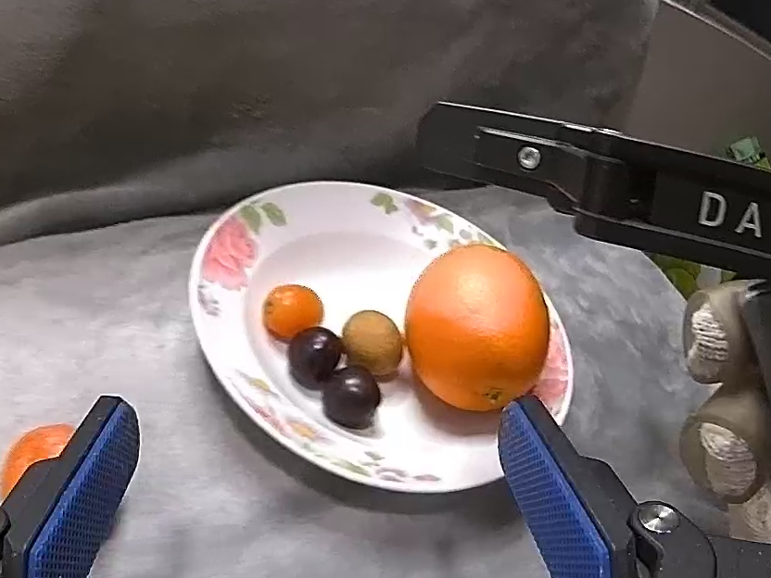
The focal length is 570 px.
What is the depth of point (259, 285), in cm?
26.1
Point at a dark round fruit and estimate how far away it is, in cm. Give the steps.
Position in the image: (353, 395)
Opposite edges: (326, 383), (376, 408)
Apparent span = sqrt((376 - 326)^2 + (408 - 383)^2) = 56 px
True span: about 2.3 cm
Distance from the camera = focal length * true span / apparent span = 570 * 2.3 / 56 = 23.4 cm
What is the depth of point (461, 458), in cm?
20.6
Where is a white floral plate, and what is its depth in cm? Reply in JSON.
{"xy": [358, 244], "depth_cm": 30.3}
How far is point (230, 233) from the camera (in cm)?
26.3
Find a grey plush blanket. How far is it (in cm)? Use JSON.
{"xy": [29, 22], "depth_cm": 20.3}
